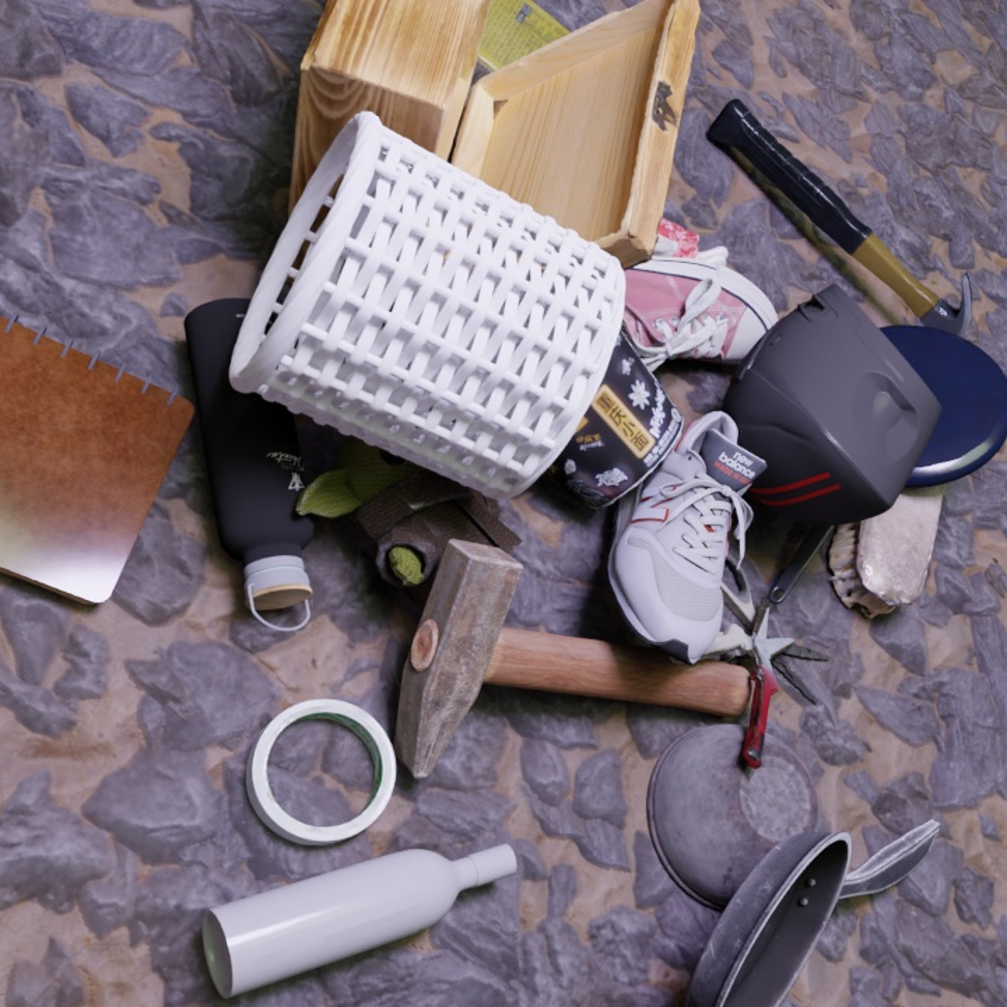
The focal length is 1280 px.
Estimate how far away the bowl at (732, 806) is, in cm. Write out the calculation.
Edge pixels: (661, 864), (789, 749)
Actual size across the view: about 13.2 cm
Apparent size = sqrt((789 - 661)^2 + (864 - 749)^2) = 172 px
Distance = focal length * actual size / apparent size = 1280 * 13.2 / 172 = 98.2 cm
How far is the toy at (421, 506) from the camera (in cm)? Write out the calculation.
Edge pixels: (304, 447), (519, 543)
Actual size across the view: about 16.7 cm
Apparent size = sqrt((519 - 304)^2 + (543 - 447)^2) = 235 px
Distance = focal length * actual size / apparent size = 1280 * 16.7 / 235 = 91.0 cm
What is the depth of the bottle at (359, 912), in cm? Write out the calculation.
Edge pixels: (205, 958), (515, 855)
Actual size across the view: about 20.5 cm
Apparent size = sqrt((515 - 205)^2 + (958 - 855)^2) = 327 px
Distance = focal length * actual size / apparent size = 1280 * 20.5 / 327 = 80.2 cm
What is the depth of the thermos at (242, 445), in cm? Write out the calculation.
Edge pixels: (225, 298), (282, 632)
Actual size across the view: about 23.0 cm
Apparent size = sqrt((282 - 225)^2 + (632 - 298)^2) = 339 px
Distance = focal length * actual size / apparent size = 1280 * 23.0 / 339 = 86.8 cm
